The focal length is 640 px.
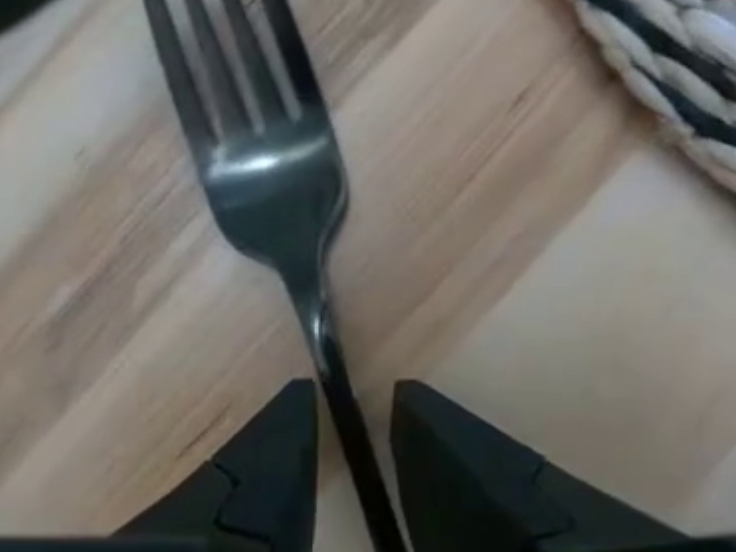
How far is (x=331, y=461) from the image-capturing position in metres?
0.109

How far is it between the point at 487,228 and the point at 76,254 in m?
0.075

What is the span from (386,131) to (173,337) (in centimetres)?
5.4

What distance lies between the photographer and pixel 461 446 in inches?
3.14

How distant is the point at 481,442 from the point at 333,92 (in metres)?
0.069

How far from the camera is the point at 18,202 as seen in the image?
115mm

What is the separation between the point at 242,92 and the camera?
110 millimetres

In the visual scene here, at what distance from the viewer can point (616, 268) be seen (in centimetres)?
11.5

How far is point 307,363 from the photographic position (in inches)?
4.42

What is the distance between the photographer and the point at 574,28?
0.120m

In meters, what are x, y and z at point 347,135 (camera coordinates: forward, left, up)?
(0.117, 0.004, 0.025)

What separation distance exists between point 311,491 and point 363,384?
30 mm

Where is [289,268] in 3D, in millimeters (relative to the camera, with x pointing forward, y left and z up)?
(107, 13, 1)

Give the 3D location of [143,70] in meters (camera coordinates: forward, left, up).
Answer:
(0.117, 0.042, 0.038)

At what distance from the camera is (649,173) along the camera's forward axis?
115 millimetres

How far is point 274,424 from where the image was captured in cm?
8.4

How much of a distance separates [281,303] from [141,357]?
2.7 centimetres

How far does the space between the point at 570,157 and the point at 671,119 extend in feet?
0.054
